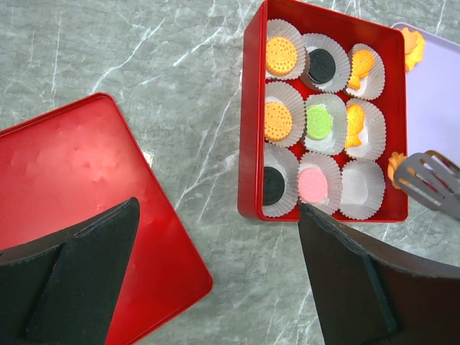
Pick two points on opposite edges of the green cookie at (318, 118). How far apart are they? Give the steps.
True size ≈ 4.3 cm
Opposite edges: (318, 106), (320, 138)
Apparent size = √((320 - 318)² + (138 - 106)²) = 32 px
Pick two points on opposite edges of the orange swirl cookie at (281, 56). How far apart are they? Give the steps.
True size ≈ 5.0 cm
Opposite edges: (281, 37), (281, 75)
Apparent size = 75 - 37 = 38 px
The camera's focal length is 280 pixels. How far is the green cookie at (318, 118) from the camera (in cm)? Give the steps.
Distance from the camera = focal length · true size / apparent size = 280 · 4.3 / 32 = 37.6 cm
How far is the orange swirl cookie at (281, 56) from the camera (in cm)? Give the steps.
Distance from the camera = focal length · true size / apparent size = 280 · 5.0 / 38 = 36.8 cm
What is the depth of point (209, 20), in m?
0.348
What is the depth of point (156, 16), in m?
0.328
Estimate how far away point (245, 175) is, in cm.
32.1
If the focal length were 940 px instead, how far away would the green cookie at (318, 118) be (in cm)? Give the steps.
Distance from the camera = focal length · true size / apparent size = 940 · 4.3 / 32 = 126.3 cm
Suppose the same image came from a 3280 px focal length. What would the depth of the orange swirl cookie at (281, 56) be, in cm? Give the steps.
Distance from the camera = focal length · true size / apparent size = 3280 · 5.0 / 38 = 431.6 cm
